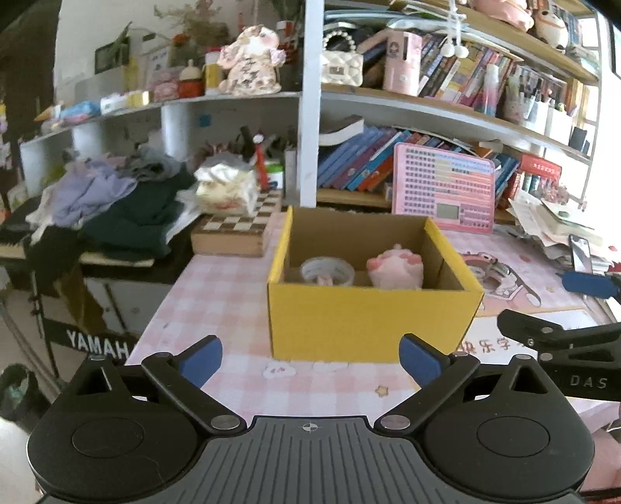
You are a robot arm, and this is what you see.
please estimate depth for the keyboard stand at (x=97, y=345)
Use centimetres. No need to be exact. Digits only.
79
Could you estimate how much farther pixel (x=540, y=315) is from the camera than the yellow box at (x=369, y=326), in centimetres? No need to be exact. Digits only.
12
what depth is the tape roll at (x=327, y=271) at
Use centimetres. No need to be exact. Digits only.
47
